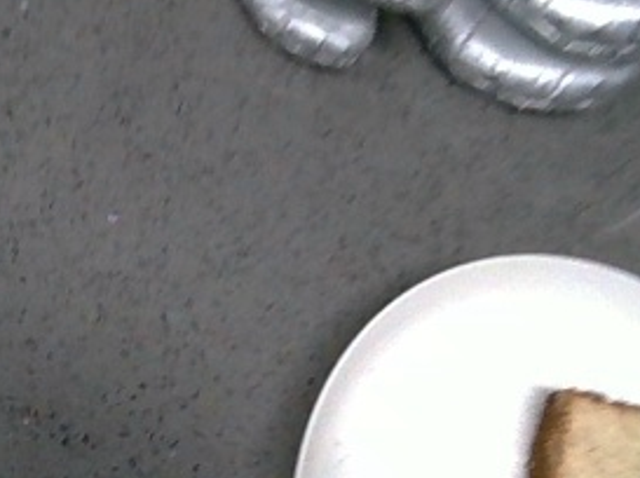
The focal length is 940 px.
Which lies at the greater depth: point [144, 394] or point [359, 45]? point [359, 45]
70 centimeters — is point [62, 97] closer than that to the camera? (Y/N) Y
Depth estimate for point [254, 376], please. 28.0 centimeters
